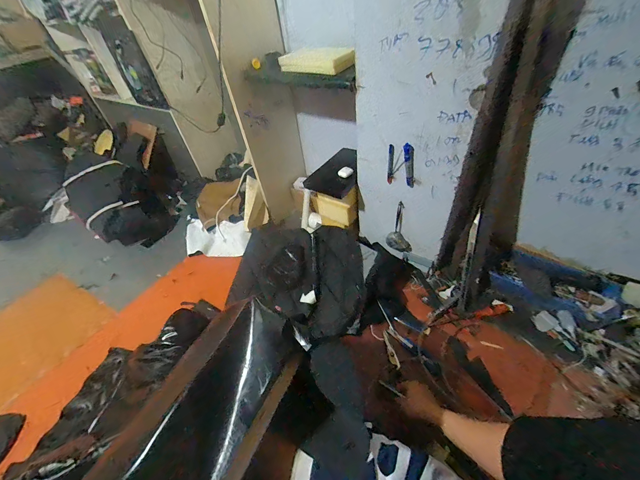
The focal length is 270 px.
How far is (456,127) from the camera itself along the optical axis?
0.673 m

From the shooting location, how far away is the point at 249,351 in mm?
389

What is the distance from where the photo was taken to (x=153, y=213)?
1386 mm

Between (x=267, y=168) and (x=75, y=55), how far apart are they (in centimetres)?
146.5

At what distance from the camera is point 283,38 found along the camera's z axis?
3.419 feet

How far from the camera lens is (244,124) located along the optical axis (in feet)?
3.430

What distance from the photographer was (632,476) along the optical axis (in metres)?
0.581

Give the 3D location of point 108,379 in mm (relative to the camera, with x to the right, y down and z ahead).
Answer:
(-698, 462, 898)

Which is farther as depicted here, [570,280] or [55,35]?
[55,35]

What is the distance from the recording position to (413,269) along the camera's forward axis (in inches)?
41.79

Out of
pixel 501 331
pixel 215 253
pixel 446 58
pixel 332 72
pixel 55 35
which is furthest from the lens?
pixel 55 35

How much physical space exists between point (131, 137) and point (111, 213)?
49.5cm

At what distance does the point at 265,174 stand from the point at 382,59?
2.260ft

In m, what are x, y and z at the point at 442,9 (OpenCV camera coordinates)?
(0.247, -0.463, 0.548)

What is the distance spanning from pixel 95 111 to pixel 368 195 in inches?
81.87

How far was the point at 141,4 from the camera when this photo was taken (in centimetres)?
96.2

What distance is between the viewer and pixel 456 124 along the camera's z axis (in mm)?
668

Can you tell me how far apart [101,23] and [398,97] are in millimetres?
1379

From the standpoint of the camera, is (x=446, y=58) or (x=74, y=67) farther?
(x=74, y=67)

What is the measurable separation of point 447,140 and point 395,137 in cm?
13.7

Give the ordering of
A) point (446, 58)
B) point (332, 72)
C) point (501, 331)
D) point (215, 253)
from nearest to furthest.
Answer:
1. point (446, 58)
2. point (332, 72)
3. point (501, 331)
4. point (215, 253)

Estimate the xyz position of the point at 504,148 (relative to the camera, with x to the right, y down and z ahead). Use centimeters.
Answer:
(53.7, -26.4, 78.9)
